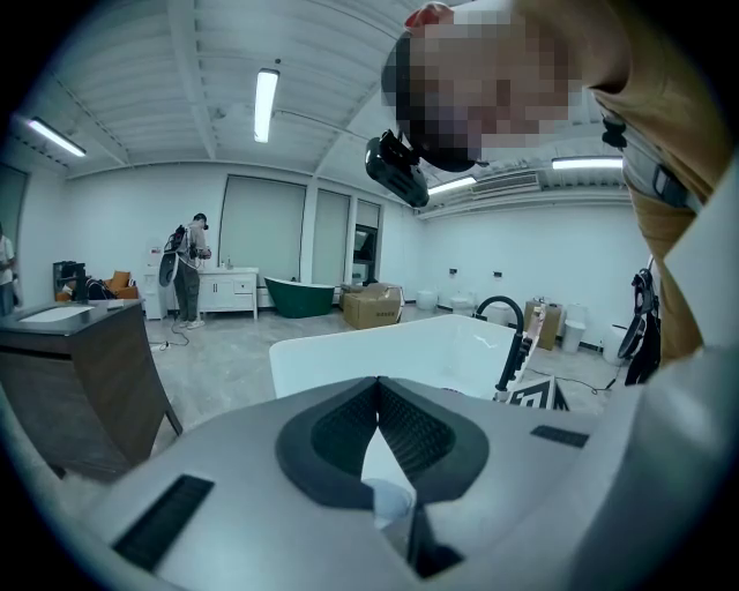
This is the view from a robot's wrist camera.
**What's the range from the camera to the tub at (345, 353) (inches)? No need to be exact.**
34 inches

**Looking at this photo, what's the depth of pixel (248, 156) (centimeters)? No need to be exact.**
217 centimeters

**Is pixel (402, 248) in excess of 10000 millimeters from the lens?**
no

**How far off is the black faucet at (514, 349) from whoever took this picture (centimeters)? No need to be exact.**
47 centimeters

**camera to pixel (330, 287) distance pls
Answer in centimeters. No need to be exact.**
309 centimeters

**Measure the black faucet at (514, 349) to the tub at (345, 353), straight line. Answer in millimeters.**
735 millimeters

